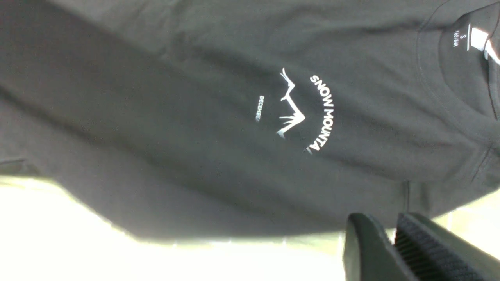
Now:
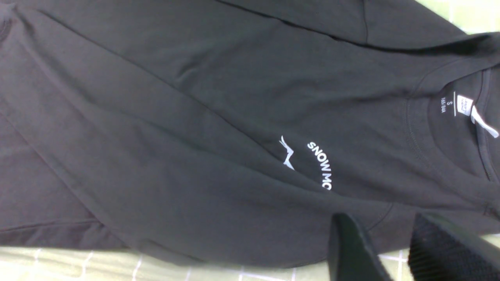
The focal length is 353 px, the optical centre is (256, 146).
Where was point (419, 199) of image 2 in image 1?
[422, 137]
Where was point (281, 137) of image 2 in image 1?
[282, 69]
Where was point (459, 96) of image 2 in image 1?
[474, 30]
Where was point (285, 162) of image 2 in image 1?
[285, 97]
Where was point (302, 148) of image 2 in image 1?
[304, 81]
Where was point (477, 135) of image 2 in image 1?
[489, 72]
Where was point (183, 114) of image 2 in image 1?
[176, 42]
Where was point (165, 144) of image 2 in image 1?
[157, 74]
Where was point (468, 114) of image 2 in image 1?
[482, 49]
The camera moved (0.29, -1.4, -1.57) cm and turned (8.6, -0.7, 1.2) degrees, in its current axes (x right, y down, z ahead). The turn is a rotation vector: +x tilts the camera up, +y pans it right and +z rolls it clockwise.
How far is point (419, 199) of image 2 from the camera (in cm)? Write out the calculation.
In image 1: (422, 137)
Lens distortion: small
Corrected for the turn = (422, 137) rotated by (-8.6, 0.7, -1.2) degrees = (429, 187)
Shift in y = 187 - 199 = -12 px
Pixels from centre = 187 - 146 = 41 px
Depth = (focal length × move down - pixels from centre × move ahead) / shift = (353 × (-1.4) - 41 × (-1.57)) / (-12) = (-494.2 - (-64.37)) / (-12) = -429.83 / (-12) = 35.8 cm
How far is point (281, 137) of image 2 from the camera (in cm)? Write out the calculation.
In image 1: (282, 69)
Lens distortion: small
Corrected for the turn = (282, 69) rotated by (-8.6, 0.7, -1.2) degrees = (285, 123)
Shift in y = 123 - 137 = -14 px
Pixels from centre = 123 - 146 = -23 px
Depth = (focal length × move down - pixels from centre × move ahead) / shift = (353 × (-1.4) - (-23) × (-1.57)) / (-14) = (-494.2 - 36.11) / (-14) = -530.31 / (-14) = 37.9 cm
